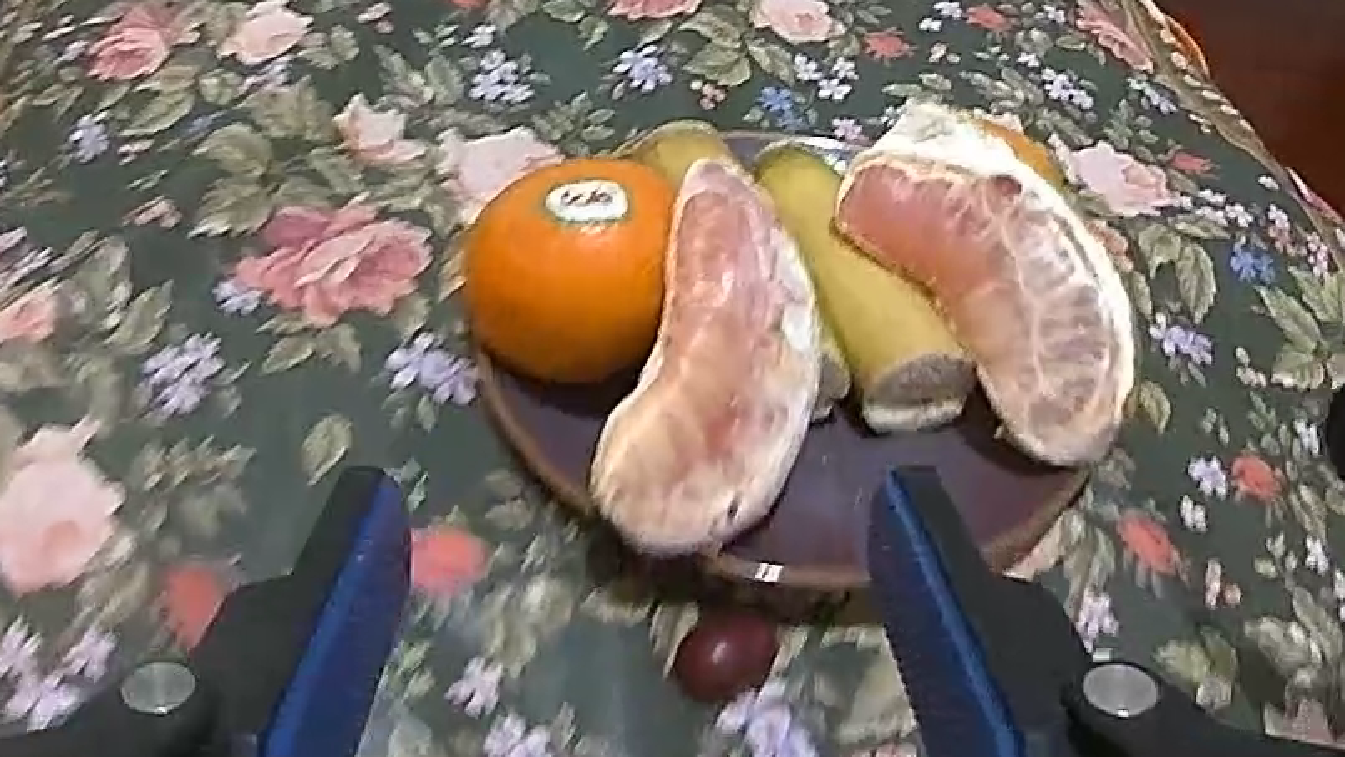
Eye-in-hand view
Is the stickered orange at (568, 264) narrow enough to go between the gripper's fingers at their full opening of 100 millimeters?
A. Yes
B. No

A

In the displayed image, does the dark red grape-like fruit at (727, 650) lie down or up relative to the stickered orange at (568, 264)?
A. down
B. up

A

